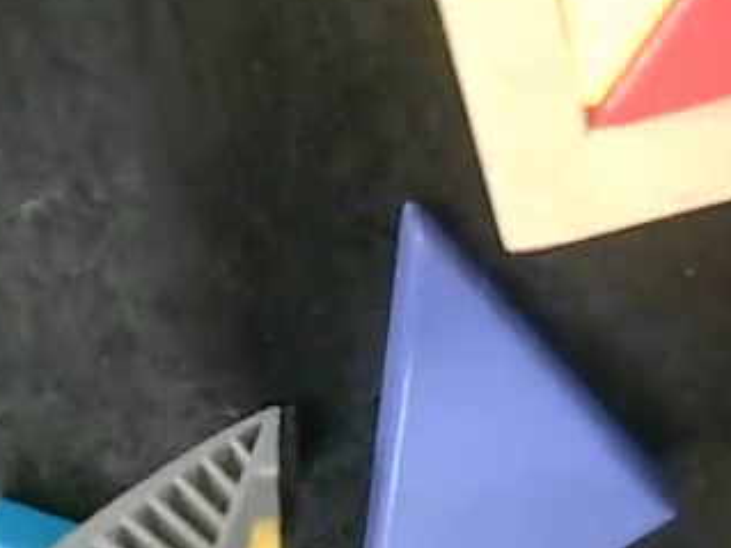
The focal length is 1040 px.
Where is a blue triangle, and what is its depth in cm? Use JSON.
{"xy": [509, 484], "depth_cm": 11.6}
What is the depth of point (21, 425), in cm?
12.0
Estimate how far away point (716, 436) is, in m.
0.122
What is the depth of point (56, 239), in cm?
10.7
